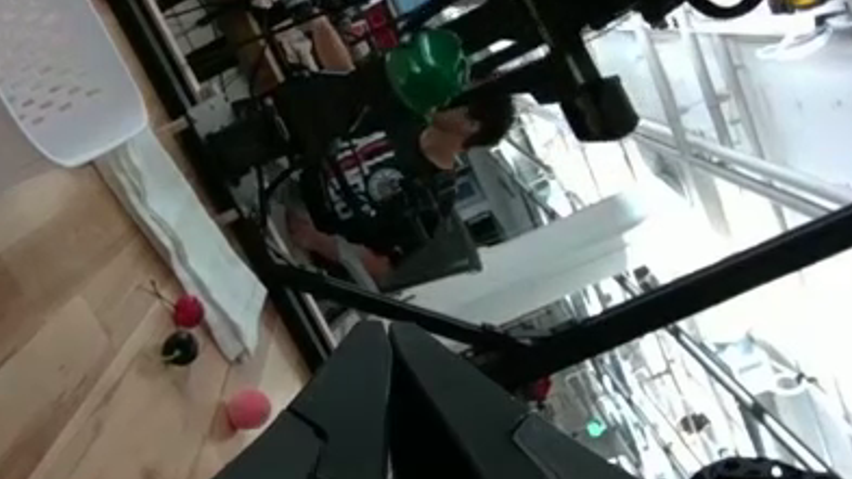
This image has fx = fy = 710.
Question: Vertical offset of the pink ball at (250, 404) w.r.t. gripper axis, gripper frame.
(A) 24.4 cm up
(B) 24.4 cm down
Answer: B

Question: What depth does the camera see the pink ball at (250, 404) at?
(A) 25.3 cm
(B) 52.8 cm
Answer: B

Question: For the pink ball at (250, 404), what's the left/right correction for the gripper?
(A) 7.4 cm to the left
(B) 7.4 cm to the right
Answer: A

